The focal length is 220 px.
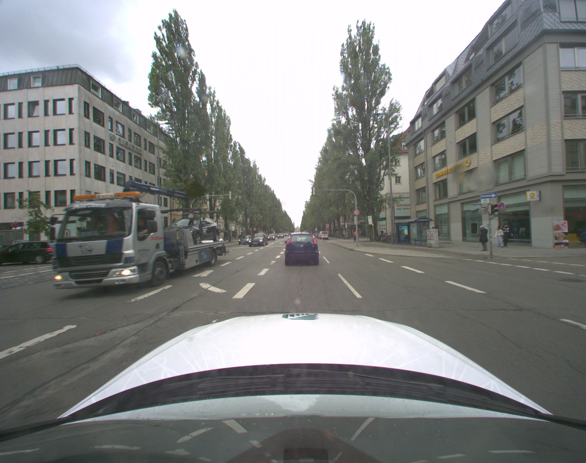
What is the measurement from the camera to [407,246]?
2051 cm

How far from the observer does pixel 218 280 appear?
7391 mm

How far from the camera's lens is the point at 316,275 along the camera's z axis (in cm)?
792

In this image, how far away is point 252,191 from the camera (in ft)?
229

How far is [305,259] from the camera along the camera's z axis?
395 inches

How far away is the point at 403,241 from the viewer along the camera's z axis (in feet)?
78.3

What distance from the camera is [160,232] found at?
7419 millimetres

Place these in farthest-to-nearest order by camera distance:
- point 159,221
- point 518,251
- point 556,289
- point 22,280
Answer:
point 518,251 > point 22,280 > point 159,221 > point 556,289

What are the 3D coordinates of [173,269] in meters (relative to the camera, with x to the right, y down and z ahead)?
(-4.27, 1.34, 7.54)

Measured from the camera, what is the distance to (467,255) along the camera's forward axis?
45.5 ft

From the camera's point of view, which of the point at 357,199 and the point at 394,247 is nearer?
the point at 394,247

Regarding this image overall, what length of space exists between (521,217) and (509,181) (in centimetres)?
506

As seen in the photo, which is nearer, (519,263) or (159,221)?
(159,221)

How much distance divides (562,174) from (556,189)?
3.27 feet

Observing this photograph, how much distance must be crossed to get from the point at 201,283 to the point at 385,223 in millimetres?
42347

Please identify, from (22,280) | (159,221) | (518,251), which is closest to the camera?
(159,221)

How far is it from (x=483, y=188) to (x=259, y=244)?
78.2ft

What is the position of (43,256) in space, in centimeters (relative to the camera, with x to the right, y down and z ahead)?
(-1590, 164, 1373)

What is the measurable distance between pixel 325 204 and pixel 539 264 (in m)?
53.9

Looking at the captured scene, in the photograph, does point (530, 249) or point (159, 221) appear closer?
point (159, 221)

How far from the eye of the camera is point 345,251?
1864 centimetres

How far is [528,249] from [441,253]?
6552 mm

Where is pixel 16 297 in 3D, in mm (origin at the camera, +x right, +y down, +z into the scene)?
(-7812, 1850, 6106)
